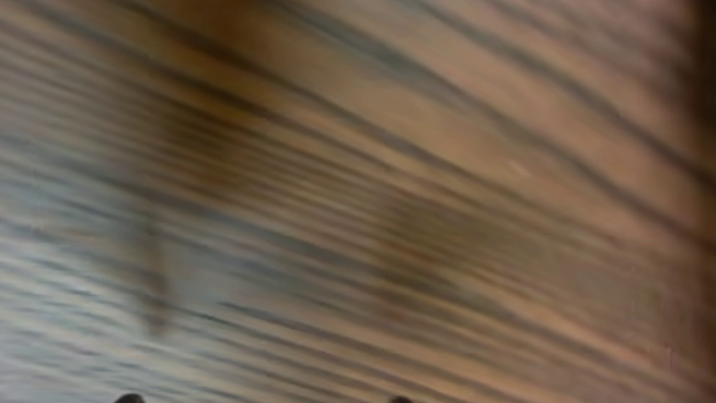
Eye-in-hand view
### For the log: distance between the point at <61, 365> and the point at <626, 324> (inches)? Digits only.
4.3

### Checking: how far is the point at <21, 258> from my camera right now (inches)? Digits only.
3.6

### how much behind the point at <61, 365> is the point at <626, 324>
In inches, please. Digits only.
0.9

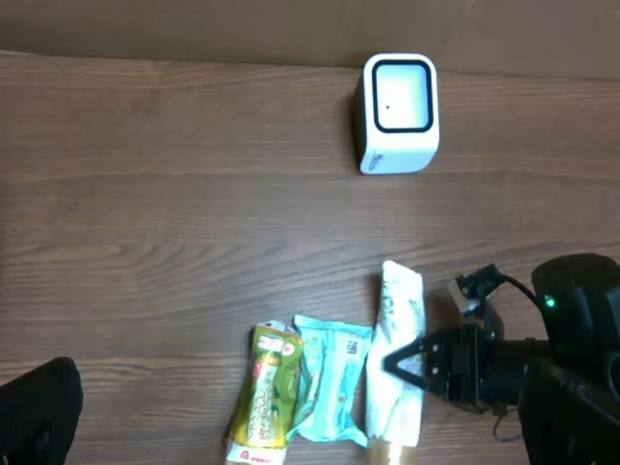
### For the log: distance between the point at <324, 34> and the point at <52, 337> (inches)? Digits only.
18.8

### Checking: how far is the point at <251, 160> from my camera right now (inches)? Digits only.
20.5

### how much behind the point at <406, 442> is the point at <513, 200>
In inches, please. Digits only.
6.5

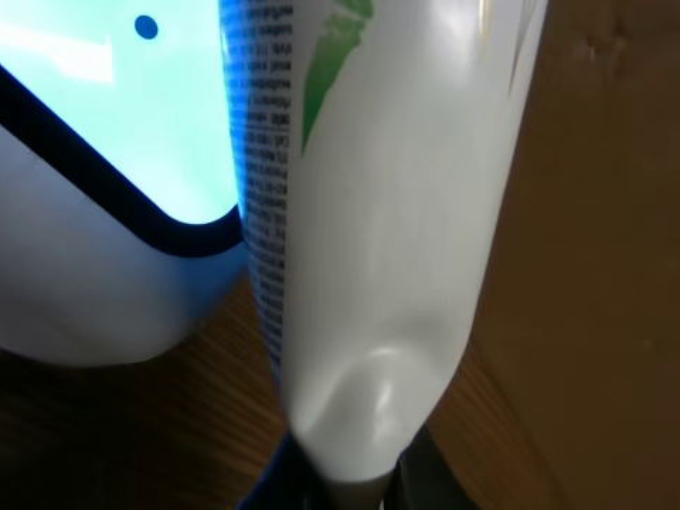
### For the log: distance between the point at <471, 259> and the point at <490, 70> (inches)? Digits only.
1.2

### Checking: how far is the point at <412, 404> from my camera right now (inches)? Digits only.
2.9

### how much behind the point at <471, 259> is the point at <625, 68>
In inches, please. Digits only.
3.9

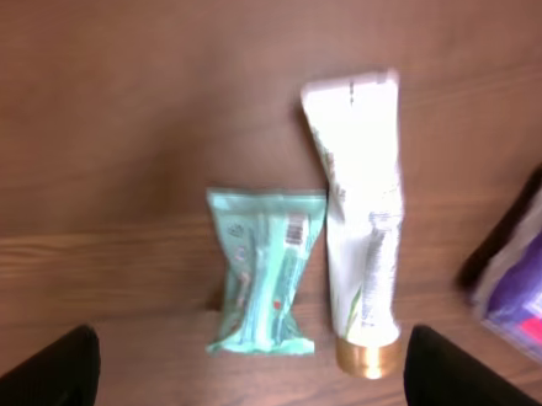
### For the log: distance between the point at <356, 215> and the point at <105, 326> (inches)? Digits only.
8.7

### Checking: how far is the point at <86, 192> from my camera right now (inches)? Digits only.
12.0

